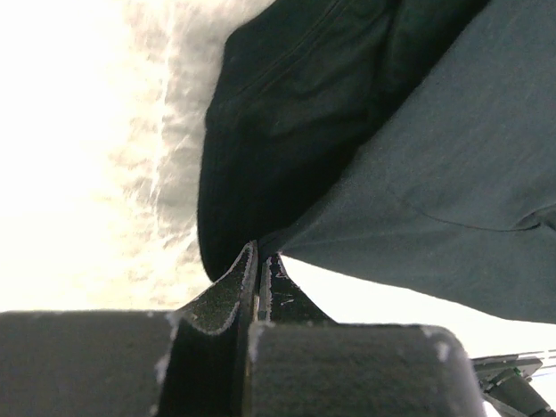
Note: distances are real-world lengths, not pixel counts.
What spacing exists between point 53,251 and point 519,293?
407 millimetres

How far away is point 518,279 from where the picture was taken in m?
0.335

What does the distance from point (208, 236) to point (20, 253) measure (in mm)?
89

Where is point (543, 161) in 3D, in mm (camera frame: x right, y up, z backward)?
(175, 31, -227)

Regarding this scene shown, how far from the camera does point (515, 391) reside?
488 millimetres

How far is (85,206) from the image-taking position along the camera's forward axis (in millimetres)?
163

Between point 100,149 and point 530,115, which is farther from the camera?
point 530,115

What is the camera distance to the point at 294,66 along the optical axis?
155mm

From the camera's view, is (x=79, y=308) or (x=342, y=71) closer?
(x=342, y=71)

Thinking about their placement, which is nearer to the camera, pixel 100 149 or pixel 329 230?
pixel 100 149

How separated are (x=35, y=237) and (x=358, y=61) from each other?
0.573 ft

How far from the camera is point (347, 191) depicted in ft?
0.651

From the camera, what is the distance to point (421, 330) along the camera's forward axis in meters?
0.033

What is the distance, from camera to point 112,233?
17.6 centimetres

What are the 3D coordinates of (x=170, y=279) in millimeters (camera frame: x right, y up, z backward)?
(-64, -42, -206)

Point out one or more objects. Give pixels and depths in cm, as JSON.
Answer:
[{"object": "table", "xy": [74, 174], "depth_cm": 15.4}]

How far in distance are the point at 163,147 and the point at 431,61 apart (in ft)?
0.451

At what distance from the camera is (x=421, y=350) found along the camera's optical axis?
0.104ft
